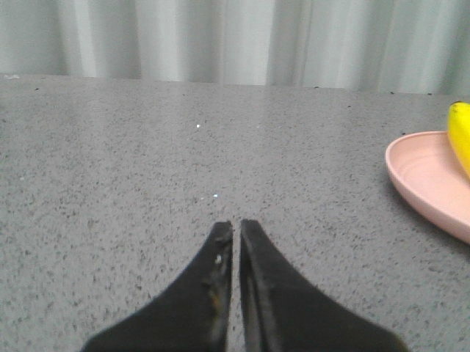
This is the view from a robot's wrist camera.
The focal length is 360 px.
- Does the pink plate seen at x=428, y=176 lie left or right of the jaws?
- From what I can see, right.
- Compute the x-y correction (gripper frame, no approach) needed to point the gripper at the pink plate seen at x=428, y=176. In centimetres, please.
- Move the gripper 18.1 centimetres right and 5.9 centimetres down.
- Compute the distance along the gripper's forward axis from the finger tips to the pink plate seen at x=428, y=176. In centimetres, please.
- The pink plate seen at x=428, y=176: 21.0 centimetres.
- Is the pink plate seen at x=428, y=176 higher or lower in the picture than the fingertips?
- The pink plate seen at x=428, y=176 is higher in the picture.
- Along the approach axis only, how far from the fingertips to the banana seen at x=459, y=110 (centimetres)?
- Looks like 23.3 centimetres.
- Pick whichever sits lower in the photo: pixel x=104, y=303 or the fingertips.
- Pixel x=104, y=303 is lower in the photo.
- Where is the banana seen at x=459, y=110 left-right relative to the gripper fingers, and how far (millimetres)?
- 210 millimetres right.
